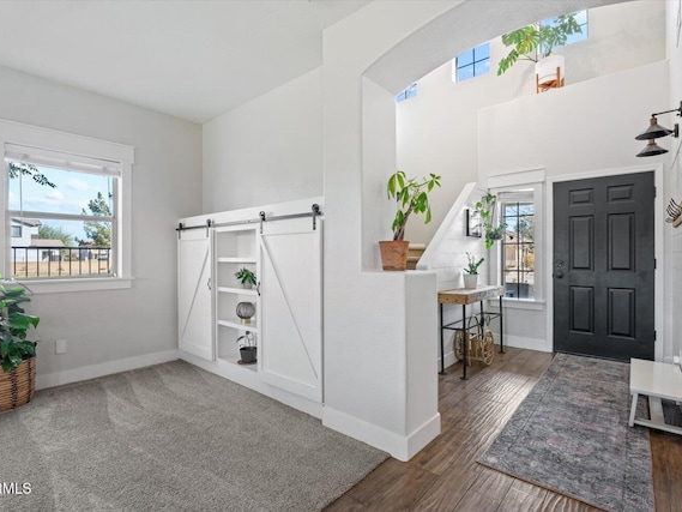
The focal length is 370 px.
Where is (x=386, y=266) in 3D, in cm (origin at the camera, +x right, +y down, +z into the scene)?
(29, 7, 242)

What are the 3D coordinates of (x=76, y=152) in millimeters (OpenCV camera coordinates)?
(-2631, -1022, 3544)

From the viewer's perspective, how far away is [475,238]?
4.73 meters

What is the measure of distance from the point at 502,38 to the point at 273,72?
3.30 meters

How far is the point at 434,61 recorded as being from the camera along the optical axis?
249 cm

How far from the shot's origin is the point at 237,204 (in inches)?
164

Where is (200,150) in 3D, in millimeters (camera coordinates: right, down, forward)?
(-1791, -1342, 4609)

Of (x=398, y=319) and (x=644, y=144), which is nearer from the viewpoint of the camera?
(x=398, y=319)

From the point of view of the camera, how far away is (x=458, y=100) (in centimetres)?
558

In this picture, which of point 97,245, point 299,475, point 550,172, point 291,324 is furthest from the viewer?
point 550,172

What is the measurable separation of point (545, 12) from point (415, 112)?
3983 mm

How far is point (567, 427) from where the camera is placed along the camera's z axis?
8.60 feet

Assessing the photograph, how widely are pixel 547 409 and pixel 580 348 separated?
77.9 inches

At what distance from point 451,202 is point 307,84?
283 cm

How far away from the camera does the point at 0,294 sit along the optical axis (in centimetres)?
310

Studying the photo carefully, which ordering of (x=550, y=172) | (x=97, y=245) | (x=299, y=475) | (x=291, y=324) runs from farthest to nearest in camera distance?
(x=550, y=172) > (x=97, y=245) > (x=291, y=324) > (x=299, y=475)

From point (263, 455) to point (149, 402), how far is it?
138cm

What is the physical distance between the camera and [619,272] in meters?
4.22

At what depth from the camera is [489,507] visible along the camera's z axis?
181 centimetres

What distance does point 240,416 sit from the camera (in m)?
2.76

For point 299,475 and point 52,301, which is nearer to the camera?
point 299,475

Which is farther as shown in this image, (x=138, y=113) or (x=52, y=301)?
(x=138, y=113)

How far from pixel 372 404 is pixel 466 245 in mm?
2791
